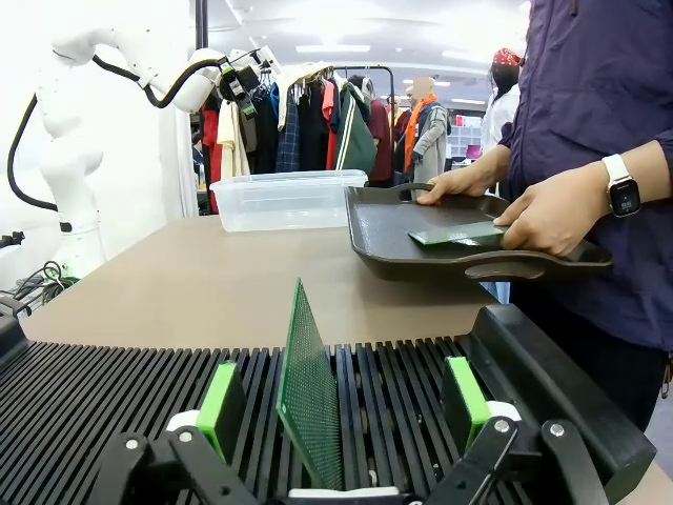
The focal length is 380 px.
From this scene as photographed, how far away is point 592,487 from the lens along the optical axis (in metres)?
0.07

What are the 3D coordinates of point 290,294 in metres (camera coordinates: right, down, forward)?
(-0.055, 0.040, 0.442)

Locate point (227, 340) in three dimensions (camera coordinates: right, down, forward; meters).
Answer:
(-0.102, 0.074, 0.337)

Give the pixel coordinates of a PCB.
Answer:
(310, 390)

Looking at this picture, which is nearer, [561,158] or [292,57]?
[561,158]

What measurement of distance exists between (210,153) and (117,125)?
22.58 inches

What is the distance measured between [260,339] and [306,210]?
452 mm

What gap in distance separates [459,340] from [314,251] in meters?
0.37

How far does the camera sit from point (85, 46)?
0.71 m

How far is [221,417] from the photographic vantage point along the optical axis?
0.11m

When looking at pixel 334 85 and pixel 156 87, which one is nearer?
pixel 156 87

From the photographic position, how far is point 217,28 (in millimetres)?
3638

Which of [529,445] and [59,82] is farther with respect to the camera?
[59,82]

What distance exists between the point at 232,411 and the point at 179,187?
2.08m

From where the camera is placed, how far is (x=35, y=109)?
5.281 ft

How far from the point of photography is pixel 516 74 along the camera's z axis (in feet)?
6.40

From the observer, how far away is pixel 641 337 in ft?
1.03

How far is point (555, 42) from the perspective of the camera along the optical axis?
0.39 m
